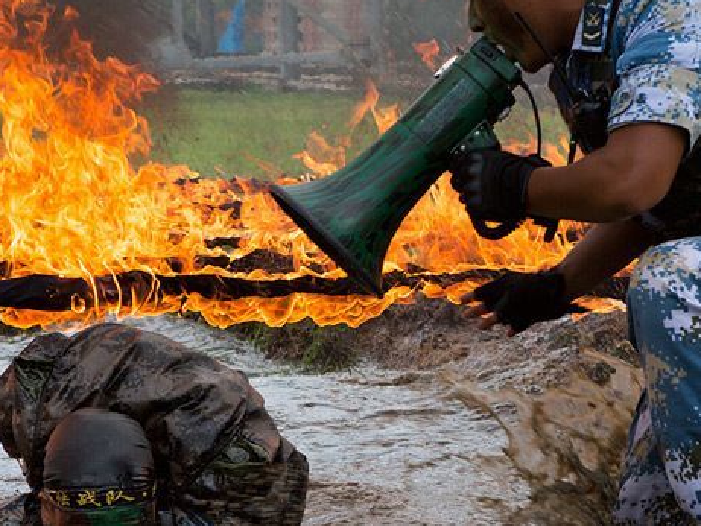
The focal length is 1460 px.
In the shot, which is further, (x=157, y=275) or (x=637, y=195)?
(x=157, y=275)

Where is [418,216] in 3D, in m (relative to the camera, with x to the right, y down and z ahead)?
(0.29, -0.20, 6.23)

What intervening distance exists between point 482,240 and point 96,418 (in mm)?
2151

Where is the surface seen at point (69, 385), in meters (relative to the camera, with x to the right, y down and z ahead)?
(-0.91, 0.40, 4.75)

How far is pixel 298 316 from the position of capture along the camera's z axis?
552 centimetres

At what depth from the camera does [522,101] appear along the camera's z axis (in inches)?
850

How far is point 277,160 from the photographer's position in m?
17.0

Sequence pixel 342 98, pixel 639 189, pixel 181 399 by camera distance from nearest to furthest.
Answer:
pixel 639 189, pixel 181 399, pixel 342 98

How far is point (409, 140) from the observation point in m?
3.65

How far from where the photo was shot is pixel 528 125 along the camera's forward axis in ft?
63.9

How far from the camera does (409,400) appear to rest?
25.4 feet

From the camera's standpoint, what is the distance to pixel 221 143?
1796 cm

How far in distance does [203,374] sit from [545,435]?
1108 millimetres

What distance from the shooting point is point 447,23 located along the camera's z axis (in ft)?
72.4

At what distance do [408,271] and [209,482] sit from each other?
1.32 metres

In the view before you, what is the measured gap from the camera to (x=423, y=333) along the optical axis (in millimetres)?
9052

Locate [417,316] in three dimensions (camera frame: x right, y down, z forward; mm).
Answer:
(423, 341, 9241)

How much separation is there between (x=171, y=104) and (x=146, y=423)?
50.8 ft

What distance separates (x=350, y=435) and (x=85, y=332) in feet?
7.71

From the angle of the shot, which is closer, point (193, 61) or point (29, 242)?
point (29, 242)

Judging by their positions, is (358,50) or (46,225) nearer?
(46,225)

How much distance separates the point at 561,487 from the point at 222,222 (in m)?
2.47

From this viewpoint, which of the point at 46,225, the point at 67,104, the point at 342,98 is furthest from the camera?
the point at 342,98
